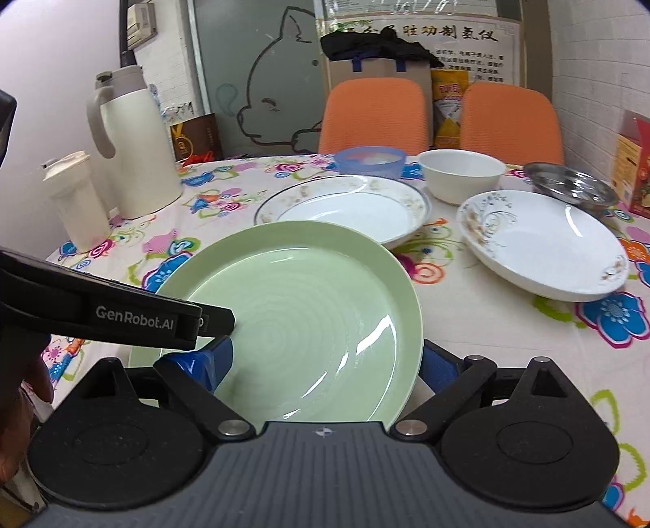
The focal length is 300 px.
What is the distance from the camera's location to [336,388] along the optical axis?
5.15 inches

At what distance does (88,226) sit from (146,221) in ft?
0.33

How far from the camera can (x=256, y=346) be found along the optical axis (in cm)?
15.5

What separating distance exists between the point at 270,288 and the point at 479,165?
0.34 m

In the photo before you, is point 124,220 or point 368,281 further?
point 124,220

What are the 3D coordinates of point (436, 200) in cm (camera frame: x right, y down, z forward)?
(13.9, -8.1, 35.7)

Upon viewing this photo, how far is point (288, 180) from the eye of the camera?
18.68 inches

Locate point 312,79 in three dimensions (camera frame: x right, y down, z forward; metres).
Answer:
(-0.064, -0.952, 1.342)

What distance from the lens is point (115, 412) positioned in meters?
0.05

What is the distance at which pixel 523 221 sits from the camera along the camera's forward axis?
0.28 m

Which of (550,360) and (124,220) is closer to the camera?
(550,360)

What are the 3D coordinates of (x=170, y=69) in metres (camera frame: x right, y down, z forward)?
(-1.023, -1.294, 1.499)

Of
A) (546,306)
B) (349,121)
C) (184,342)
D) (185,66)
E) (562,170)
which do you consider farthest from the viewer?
(185,66)

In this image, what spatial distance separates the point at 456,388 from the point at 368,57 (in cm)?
128.8

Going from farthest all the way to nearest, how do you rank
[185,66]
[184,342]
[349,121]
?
[185,66]
[349,121]
[184,342]

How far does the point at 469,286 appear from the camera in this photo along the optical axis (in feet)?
0.73

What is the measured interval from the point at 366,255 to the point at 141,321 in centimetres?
12.3

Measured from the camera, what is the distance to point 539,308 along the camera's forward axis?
0.624ft

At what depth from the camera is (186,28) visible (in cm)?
128.5

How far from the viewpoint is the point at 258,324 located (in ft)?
0.54

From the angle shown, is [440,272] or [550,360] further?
[440,272]

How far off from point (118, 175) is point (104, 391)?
459 millimetres

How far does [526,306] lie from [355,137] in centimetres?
86.5
